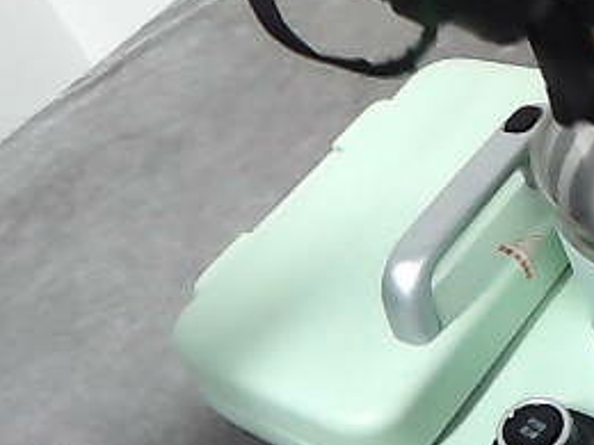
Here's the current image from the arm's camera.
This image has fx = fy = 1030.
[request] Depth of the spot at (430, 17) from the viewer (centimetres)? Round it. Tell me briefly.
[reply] Approximately 34 cm.
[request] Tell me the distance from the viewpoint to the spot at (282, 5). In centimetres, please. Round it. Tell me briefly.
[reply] Looks like 99 cm.
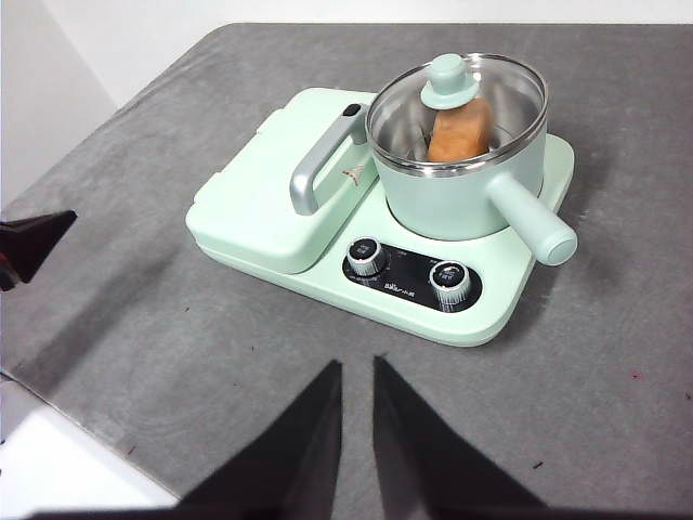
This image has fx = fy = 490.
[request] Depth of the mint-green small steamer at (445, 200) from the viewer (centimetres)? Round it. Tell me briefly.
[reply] Approximately 41 cm.
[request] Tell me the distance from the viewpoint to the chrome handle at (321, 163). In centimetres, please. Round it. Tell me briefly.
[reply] Looks like 47 cm.
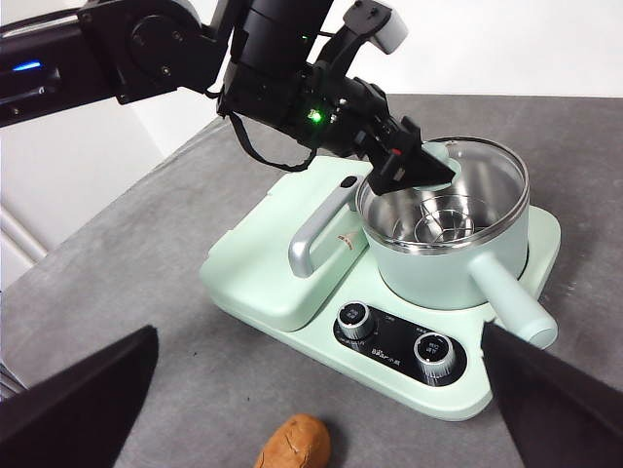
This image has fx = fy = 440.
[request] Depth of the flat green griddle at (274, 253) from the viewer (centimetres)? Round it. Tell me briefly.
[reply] Approximately 51 cm.
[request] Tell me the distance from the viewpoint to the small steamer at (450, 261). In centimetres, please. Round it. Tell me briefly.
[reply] Looks like 37 cm.
